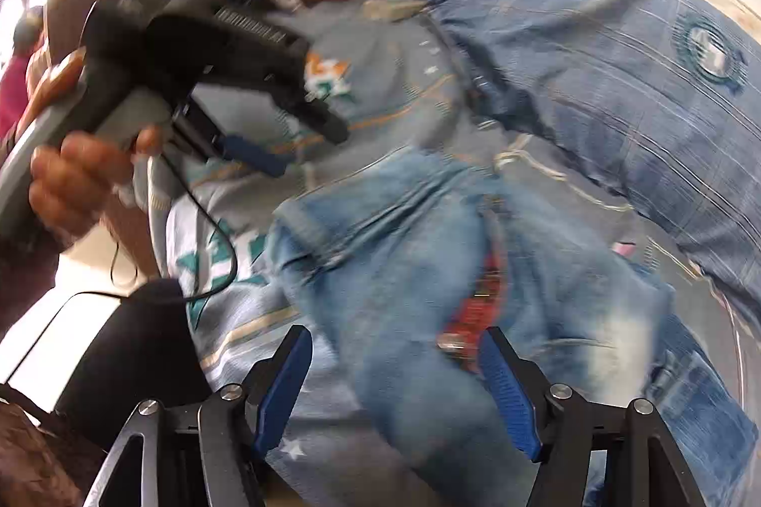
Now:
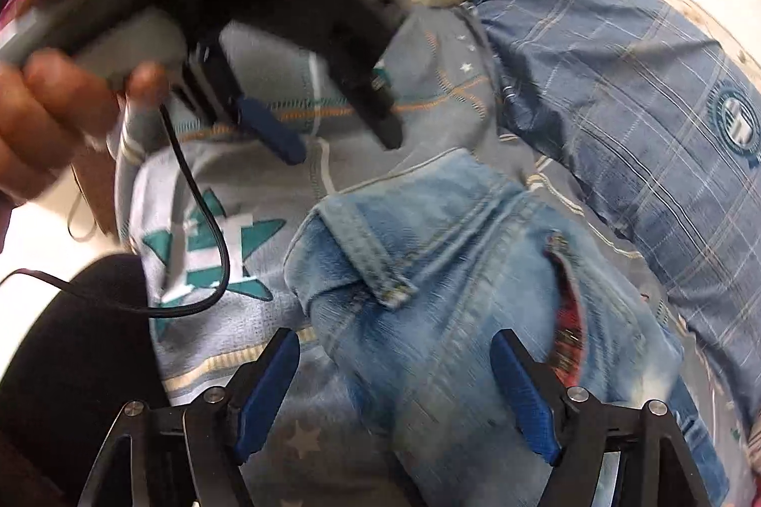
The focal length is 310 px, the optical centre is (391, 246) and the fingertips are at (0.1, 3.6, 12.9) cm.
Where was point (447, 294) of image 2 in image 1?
[380, 253]
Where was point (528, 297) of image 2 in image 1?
[457, 249]
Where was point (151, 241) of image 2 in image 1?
[184, 261]
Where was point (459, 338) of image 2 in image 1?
[390, 283]
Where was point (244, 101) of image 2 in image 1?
[227, 139]
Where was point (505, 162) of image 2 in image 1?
[480, 147]
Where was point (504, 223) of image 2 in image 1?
[442, 196]
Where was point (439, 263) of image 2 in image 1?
[371, 237]
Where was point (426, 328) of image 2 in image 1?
[361, 278]
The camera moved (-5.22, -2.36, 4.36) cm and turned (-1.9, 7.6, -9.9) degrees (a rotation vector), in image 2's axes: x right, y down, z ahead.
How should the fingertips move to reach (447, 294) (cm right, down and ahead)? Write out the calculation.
In image 1: (380, 253)
Lens distortion: small
Corrected for the turn = (380, 253) rotated by (1.9, -7.6, 9.9) degrees = (338, 237)
Disparity in x = 338 - 447 = -109 px
Pixels from centre = 338 - 391 = -53 px
Depth = (focal length * move right - pixels from centre * move ahead) / disparity = (310 * (-5.22) - (-53) * 4.36) / (-109) = (-1618.2 - (-231.08)) / (-109) = -1387.12 / (-109) = 12.7 cm
Right of the camera = (x - centre x) * depth / focal length = (447 - 391) * 12.7 / 310 = 2.3 cm
Down from the camera = (y - centre y) * depth / focal length = (294 - 246) * 12.7 / 310 = 2.0 cm
From the fingertips = (right, down, depth) - fingertips = (2.3, 2.0, 12.7) - (0.1, 3.6, 12.9) = (2.2, -1.6, -0.2) cm
Would closing now pinch that exact spot? maybe
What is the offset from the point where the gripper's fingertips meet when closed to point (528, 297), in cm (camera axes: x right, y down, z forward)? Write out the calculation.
In image 1: (457, 249)
Lens distortion: too large to triangulate
Estimated depth ~ 12.8 cm
Right of the camera ~ 6.2 cm
Down from the camera ~ 2.3 cm
From the fingertips = (right, down, depth) - fingertips = (6.2, 2.3, 12.8) - (0.1, 3.6, 12.9) = (6.1, -1.3, -0.1) cm
Would closing now pinch that exact spot? no
